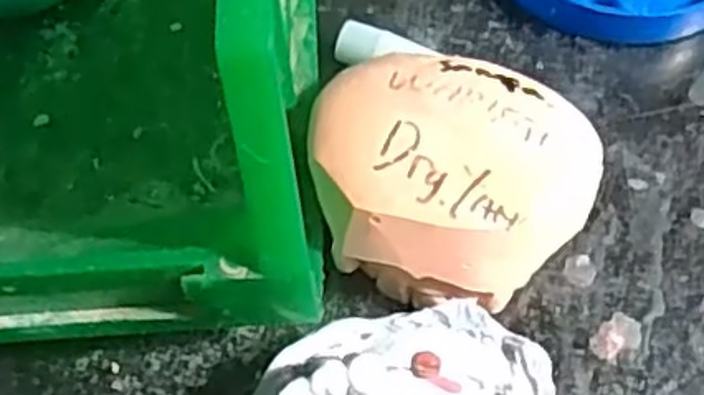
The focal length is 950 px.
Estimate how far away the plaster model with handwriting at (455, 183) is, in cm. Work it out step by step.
Endpoints: (309, 167), (603, 167)
Physical size ≈ 6.5 cm
Size in pixels = 603 - 309 = 294 px
Depth = focal length * physical size / size in pixels = 950 * 6.5 / 294 = 21.0 cm
